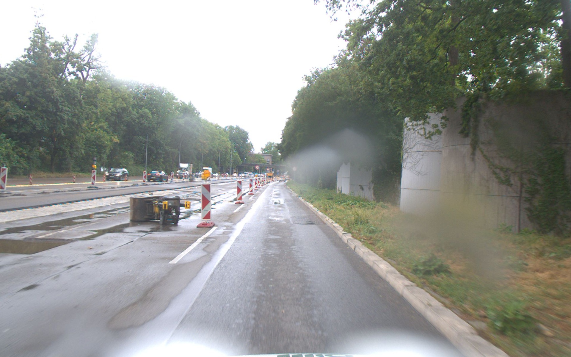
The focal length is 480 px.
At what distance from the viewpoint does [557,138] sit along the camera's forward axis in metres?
13.8

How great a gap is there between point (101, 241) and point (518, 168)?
38.1ft

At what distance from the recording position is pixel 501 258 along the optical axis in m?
8.19

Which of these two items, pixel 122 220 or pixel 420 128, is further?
pixel 420 128

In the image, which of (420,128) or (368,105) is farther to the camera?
(368,105)

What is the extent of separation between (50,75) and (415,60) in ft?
133

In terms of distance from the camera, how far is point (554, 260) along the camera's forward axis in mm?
8420

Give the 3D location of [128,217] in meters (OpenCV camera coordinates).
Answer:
(-5.45, 1.35, 16.15)

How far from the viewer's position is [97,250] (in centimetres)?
943

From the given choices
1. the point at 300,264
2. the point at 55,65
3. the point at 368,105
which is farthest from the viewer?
the point at 55,65

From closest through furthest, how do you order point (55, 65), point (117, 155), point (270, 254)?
point (270, 254) < point (55, 65) < point (117, 155)

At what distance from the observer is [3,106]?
4426cm

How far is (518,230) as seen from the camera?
1419cm

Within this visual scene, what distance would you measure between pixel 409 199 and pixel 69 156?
4520cm

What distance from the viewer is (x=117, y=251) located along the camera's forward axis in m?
9.41

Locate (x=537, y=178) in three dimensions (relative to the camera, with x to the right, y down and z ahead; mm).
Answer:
(7222, 66, 14029)

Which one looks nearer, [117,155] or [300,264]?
[300,264]

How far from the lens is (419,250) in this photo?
847 centimetres

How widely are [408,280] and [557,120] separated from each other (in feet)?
32.1

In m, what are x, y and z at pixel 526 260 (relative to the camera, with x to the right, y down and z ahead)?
(4.16, 1.43, 8.48)

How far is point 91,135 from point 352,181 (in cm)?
4314

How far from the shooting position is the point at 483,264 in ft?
24.9

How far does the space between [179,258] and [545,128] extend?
11124mm
